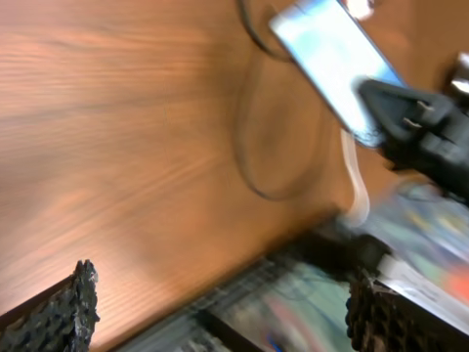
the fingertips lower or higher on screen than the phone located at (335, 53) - lower
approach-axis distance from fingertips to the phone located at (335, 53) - 0.285 meters
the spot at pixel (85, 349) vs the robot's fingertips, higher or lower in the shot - lower
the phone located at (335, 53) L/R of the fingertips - right
